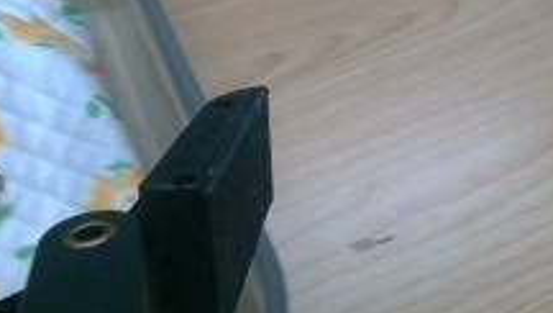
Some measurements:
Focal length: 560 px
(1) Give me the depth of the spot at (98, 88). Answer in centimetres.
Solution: 22.4
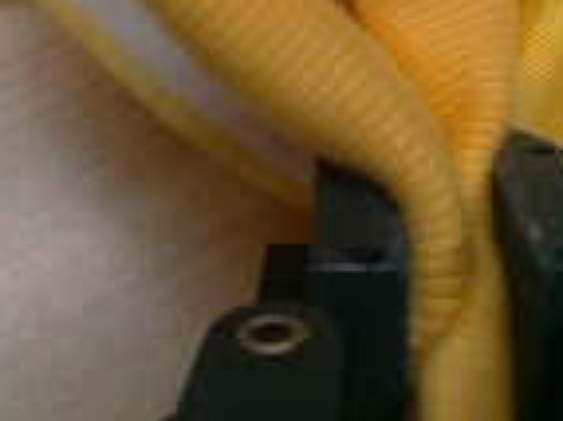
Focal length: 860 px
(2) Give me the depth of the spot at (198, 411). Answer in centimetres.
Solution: 6.4
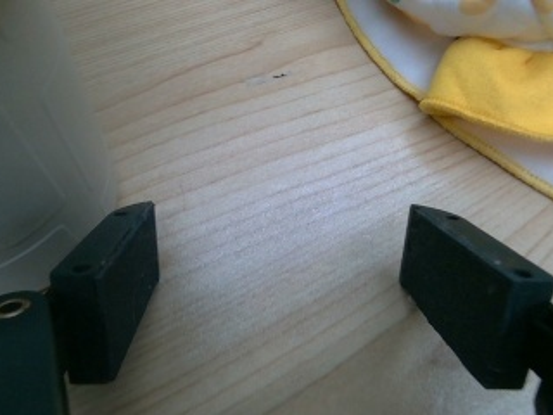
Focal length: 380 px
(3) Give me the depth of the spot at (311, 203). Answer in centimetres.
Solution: 11.8
